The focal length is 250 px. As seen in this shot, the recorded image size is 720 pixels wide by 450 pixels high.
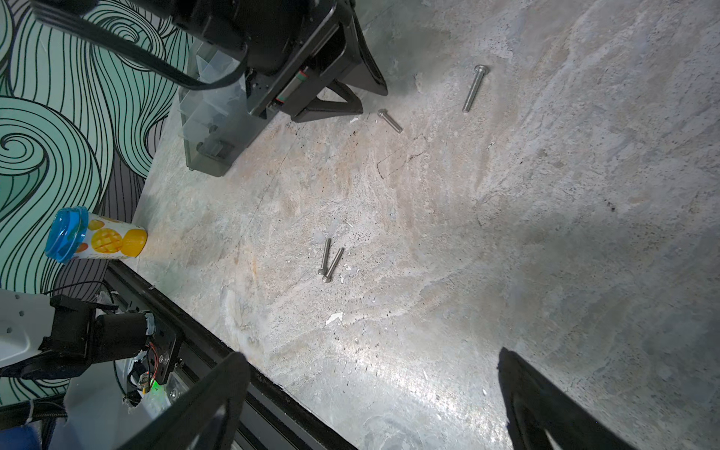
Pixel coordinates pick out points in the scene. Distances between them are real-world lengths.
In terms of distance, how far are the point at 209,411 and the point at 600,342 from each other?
0.667 feet

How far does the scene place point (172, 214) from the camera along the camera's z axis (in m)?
0.48

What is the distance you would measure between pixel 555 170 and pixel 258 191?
339 millimetres

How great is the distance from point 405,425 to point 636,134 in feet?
0.82

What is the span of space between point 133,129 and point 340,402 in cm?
75.5

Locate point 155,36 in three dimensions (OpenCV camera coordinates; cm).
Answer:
(-51.8, -42.7, 62.1)

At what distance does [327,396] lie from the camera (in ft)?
0.77

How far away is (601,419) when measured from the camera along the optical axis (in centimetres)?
14.5

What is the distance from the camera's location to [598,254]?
161mm

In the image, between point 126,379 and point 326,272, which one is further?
point 126,379

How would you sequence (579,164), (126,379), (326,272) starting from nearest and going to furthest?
(579,164) → (326,272) → (126,379)

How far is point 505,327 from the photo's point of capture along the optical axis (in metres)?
0.18

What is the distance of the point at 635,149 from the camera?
0.16m

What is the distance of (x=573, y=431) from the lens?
62 millimetres

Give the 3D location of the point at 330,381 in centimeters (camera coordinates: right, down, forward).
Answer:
(-3.3, 13.9, 23.6)

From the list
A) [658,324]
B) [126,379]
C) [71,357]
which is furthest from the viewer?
[126,379]

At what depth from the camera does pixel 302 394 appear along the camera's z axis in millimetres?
250

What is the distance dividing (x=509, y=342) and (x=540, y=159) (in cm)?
12.5

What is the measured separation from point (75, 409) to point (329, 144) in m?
0.72

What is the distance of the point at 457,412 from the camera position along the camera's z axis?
180 millimetres

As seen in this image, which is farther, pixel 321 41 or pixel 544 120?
pixel 544 120

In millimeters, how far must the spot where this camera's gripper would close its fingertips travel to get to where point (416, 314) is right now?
124

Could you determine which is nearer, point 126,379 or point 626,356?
point 626,356

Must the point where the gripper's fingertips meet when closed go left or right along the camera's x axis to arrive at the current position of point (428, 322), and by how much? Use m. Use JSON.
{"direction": "right", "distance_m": 0.050}

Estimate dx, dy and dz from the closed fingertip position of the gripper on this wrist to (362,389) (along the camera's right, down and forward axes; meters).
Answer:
(-0.003, 0.084, 0.124)

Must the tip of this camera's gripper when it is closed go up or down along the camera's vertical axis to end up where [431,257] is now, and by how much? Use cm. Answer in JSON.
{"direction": "up", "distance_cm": 2.3}

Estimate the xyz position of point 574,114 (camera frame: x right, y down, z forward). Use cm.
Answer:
(15.2, -7.3, 18.3)
